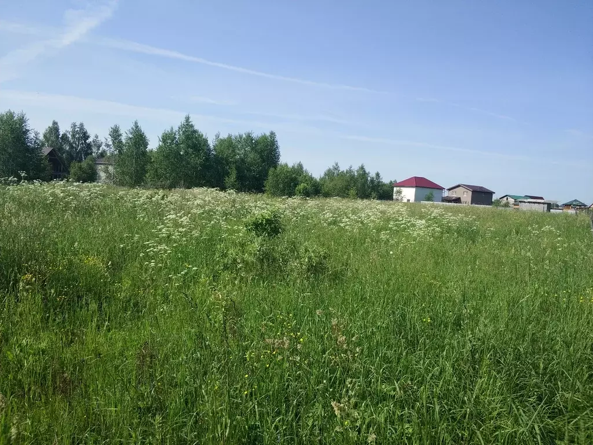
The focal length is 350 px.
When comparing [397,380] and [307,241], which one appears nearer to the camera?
[397,380]

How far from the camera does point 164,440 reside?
6.95 ft

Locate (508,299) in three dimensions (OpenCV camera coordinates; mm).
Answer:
(2591, 945, 4264)

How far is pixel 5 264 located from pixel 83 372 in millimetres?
2628

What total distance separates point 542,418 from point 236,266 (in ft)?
12.9

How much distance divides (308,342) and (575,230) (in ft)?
46.7

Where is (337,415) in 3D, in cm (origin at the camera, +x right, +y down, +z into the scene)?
(25, 116, 210)

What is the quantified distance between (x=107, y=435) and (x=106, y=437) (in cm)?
1

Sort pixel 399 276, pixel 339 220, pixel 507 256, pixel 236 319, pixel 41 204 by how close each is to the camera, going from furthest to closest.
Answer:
pixel 339 220, pixel 41 204, pixel 507 256, pixel 399 276, pixel 236 319

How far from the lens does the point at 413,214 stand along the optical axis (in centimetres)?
1605

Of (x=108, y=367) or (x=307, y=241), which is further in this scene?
(x=307, y=241)

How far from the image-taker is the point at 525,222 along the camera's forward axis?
15.3 meters

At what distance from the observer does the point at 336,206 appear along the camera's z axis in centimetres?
1598

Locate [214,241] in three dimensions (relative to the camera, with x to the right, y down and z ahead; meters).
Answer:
(-1.65, 0.39, 7.05)

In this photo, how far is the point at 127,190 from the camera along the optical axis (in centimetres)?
1377

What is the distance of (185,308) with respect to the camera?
401 cm

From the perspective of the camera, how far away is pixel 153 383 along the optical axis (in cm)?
242

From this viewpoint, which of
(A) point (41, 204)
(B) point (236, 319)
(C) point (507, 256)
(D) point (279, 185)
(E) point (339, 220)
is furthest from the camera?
(D) point (279, 185)

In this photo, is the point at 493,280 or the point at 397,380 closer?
the point at 397,380

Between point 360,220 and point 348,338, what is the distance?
8939mm

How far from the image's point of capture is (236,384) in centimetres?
247

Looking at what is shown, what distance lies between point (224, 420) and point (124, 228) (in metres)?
5.97

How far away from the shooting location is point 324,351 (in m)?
3.05
